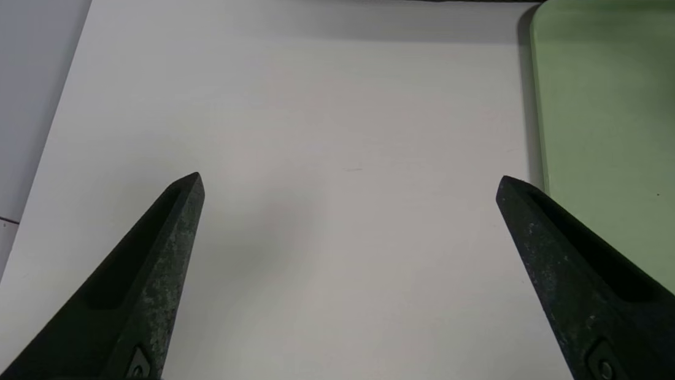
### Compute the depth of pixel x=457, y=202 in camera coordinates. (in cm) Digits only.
31.7

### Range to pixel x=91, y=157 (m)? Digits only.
0.339

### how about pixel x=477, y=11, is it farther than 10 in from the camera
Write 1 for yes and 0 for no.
1

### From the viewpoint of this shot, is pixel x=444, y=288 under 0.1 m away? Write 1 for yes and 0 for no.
0

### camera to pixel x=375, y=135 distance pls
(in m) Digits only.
0.339

